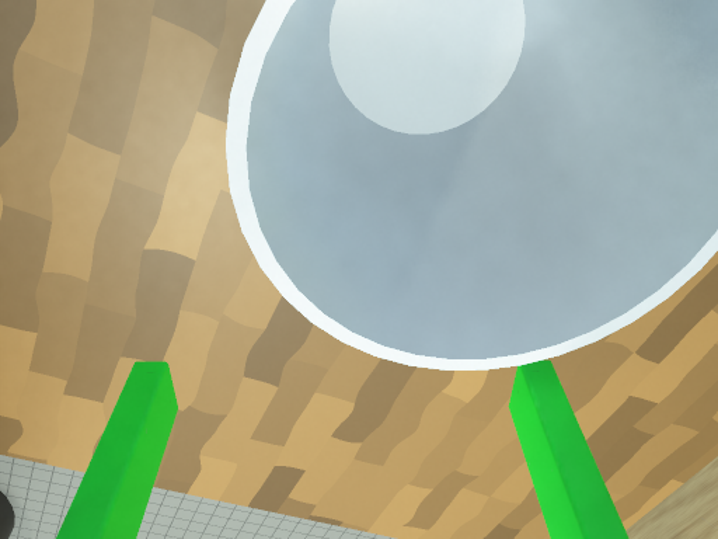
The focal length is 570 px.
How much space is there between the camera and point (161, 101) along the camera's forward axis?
168 millimetres

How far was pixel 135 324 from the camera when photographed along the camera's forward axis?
215mm

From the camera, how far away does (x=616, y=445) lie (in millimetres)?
271

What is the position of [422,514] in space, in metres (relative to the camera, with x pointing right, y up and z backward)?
(0.033, -0.127, -0.296)

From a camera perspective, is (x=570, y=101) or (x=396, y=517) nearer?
(x=570, y=101)

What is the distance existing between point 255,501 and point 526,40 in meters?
0.238

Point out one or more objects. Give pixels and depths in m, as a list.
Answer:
- cup (477, 169): 0.155 m

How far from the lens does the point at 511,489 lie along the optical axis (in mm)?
287

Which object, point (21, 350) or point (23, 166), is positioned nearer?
point (23, 166)

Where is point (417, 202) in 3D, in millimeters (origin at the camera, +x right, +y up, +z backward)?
(15, 17, -148)

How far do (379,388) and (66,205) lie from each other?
13.7cm

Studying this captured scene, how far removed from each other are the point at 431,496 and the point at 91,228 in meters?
0.203

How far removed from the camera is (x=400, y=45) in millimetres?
158

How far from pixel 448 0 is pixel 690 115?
0.075m

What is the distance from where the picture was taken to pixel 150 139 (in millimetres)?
174

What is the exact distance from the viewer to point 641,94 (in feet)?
0.375

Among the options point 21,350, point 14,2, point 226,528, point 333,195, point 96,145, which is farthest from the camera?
point 226,528

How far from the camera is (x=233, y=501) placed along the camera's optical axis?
0.925 feet
